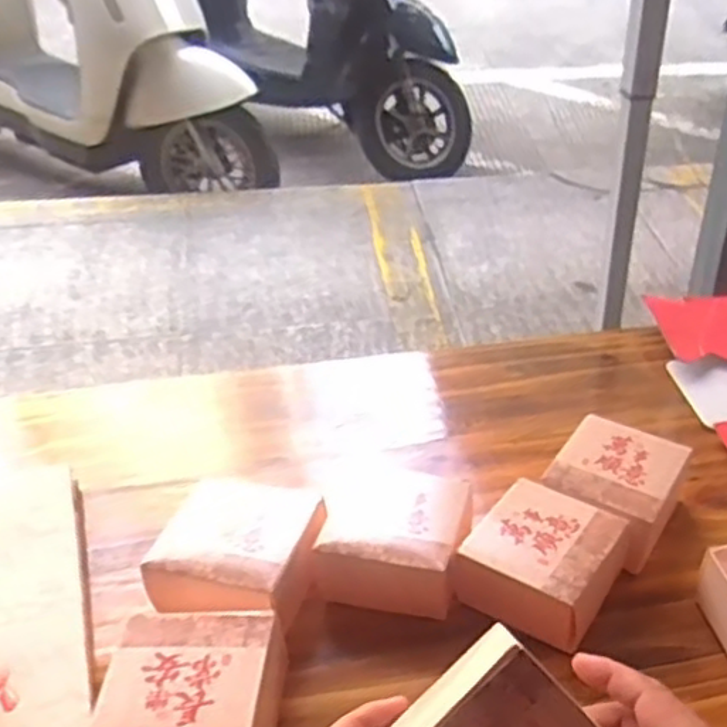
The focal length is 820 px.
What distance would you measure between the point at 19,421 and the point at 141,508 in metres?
0.146

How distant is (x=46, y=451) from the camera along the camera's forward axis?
712mm

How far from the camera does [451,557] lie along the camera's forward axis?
0.518 metres

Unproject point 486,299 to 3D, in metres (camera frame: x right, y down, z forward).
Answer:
(0.362, -0.172, 2.434)

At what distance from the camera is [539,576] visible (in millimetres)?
494

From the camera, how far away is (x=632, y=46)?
4.124 ft

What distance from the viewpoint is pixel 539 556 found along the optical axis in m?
0.507

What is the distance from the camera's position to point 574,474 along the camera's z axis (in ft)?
1.860

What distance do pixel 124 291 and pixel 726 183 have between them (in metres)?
1.787

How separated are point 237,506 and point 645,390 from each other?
1.236 ft

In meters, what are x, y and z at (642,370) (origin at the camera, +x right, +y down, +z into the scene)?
(0.261, 0.004, 0.756)

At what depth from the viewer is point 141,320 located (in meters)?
2.423

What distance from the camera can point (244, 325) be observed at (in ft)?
7.766

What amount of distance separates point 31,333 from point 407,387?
6.023 feet

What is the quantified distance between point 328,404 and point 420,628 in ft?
0.866

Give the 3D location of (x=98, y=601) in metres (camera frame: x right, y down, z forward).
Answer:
(-0.176, 0.164, 0.586)

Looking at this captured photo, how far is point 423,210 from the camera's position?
290.9 centimetres
